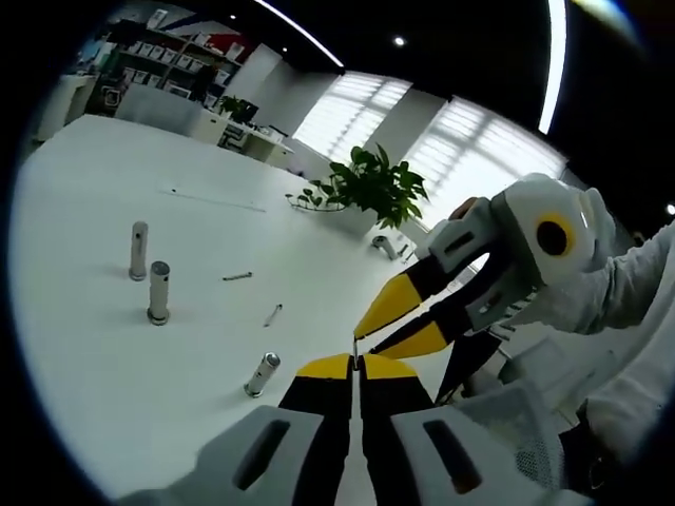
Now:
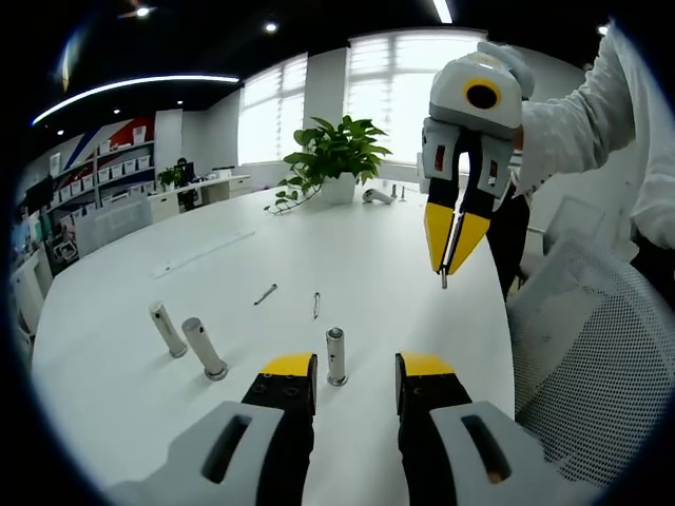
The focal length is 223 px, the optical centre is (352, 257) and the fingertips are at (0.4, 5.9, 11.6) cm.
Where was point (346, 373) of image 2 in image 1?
[262, 391]
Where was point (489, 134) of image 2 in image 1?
[520, 269]
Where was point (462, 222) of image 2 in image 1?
[423, 325]
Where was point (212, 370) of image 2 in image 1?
[154, 313]
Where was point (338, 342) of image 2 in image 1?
[271, 368]
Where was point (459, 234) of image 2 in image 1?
[411, 333]
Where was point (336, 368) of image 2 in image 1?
[257, 383]
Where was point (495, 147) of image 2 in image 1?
[513, 283]
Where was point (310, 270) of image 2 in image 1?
[288, 279]
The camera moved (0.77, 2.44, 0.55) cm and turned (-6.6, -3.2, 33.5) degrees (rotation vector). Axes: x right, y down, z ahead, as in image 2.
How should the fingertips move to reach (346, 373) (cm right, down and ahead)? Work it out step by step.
Match in image 1: (262, 391)
Lens distortion: too large to triangulate
Estimated depth: about 18.9 cm
Right of the camera: about -0.6 cm
Down from the camera: about 10.9 cm
Offset = (right, down, depth) - fingertips = (-0.6, 10.9, 18.9) - (0.4, 5.9, 11.6) = (-1.0, 5.0, 7.3) cm
Between the fingers? no
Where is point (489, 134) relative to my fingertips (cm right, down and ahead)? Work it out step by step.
Match in image 1: (520, 269)
Lens distortion: too large to triangulate
Estimated depth: about 14.1 cm
Right of the camera: about 11.6 cm
Down from the camera: about -10.4 cm
Offset = (right, down, depth) - fingertips = (11.6, -10.4, 14.1) - (0.4, 5.9, 11.6) = (11.2, -16.3, 2.5) cm
Between the fingers? no
